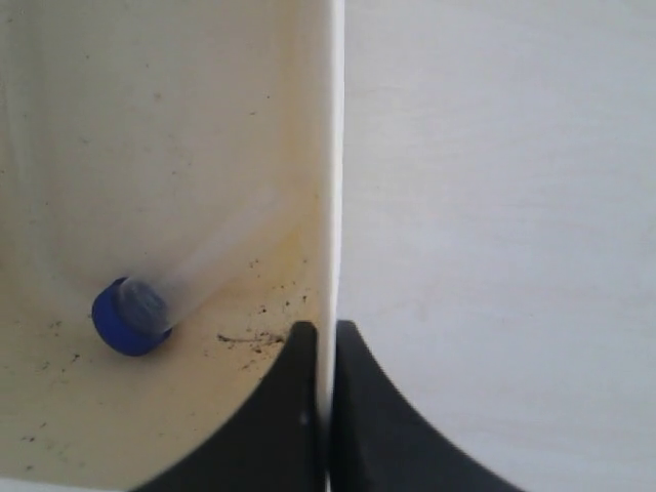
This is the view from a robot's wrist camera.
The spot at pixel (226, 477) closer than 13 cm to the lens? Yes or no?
yes
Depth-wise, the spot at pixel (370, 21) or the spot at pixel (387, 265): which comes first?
the spot at pixel (370, 21)
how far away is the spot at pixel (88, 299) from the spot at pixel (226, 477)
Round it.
roughly 20 cm
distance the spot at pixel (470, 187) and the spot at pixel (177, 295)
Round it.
roughly 15 cm
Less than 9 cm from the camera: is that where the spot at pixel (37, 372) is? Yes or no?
no
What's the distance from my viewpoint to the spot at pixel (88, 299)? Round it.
roughly 24 cm
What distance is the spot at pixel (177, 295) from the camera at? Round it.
roughly 24 cm
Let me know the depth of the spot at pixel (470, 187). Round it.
roughly 23 cm
